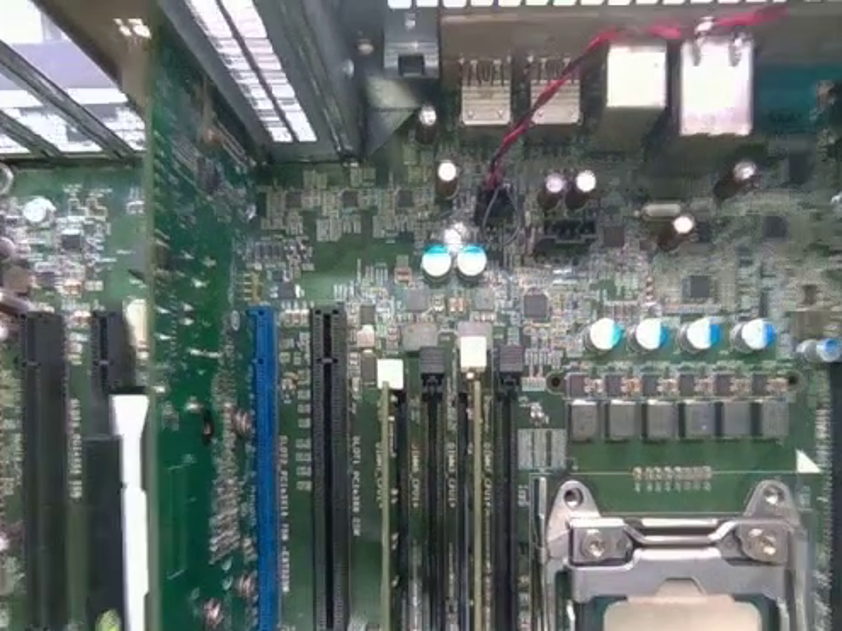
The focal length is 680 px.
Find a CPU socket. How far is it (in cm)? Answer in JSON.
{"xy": [688, 628], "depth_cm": 18.3}
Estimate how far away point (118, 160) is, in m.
0.189
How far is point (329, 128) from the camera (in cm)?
17.1
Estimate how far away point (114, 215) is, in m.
0.192
